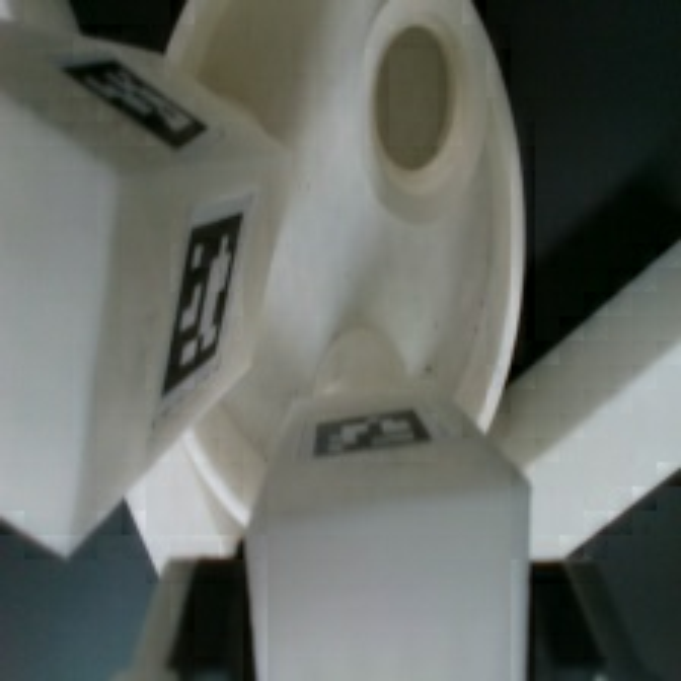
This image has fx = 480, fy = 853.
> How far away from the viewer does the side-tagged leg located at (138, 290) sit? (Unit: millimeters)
About 75 millimeters.
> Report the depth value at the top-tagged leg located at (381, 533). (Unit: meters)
About 0.054 meters.
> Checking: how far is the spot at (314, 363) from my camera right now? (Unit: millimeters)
About 155 millimeters.
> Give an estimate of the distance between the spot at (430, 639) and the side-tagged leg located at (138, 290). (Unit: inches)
About 2.1 inches.
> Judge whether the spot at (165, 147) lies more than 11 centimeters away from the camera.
No.
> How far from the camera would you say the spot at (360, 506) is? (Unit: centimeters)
About 5.4 centimeters.
